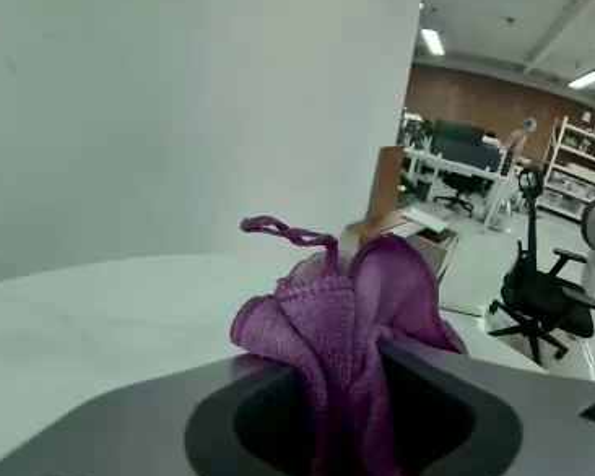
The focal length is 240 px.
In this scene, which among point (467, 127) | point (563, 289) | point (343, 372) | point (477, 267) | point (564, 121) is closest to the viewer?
point (343, 372)

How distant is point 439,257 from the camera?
0.901 m

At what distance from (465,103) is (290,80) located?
4929mm

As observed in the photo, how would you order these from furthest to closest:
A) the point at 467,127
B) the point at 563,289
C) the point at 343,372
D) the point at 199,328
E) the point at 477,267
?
1. the point at 467,127
2. the point at 477,267
3. the point at 563,289
4. the point at 199,328
5. the point at 343,372

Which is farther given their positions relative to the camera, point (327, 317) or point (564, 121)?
point (564, 121)

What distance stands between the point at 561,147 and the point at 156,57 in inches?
214.94

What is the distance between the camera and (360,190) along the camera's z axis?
38.32 inches

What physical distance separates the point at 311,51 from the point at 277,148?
22.7 centimetres

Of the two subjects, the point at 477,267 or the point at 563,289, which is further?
the point at 477,267

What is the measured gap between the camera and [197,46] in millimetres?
273

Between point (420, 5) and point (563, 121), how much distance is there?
4.599 metres

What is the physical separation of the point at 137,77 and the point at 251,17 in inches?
8.05

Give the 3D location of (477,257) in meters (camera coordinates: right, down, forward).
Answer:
(1.710, 0.215, 1.971)

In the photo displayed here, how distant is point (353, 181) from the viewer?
0.881 metres

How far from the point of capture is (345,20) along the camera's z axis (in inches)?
18.50

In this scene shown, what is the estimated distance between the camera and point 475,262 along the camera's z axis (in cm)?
190.6

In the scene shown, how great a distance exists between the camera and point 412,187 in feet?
8.846

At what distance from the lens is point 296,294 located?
0.094 metres

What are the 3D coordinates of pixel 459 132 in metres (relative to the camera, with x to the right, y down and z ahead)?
(1.799, -1.202, 2.239)

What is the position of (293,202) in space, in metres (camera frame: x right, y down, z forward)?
(-0.011, -0.090, 0.613)

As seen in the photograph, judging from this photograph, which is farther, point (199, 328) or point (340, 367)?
point (199, 328)

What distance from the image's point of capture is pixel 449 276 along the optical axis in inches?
68.83

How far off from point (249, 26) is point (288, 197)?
36.5 cm
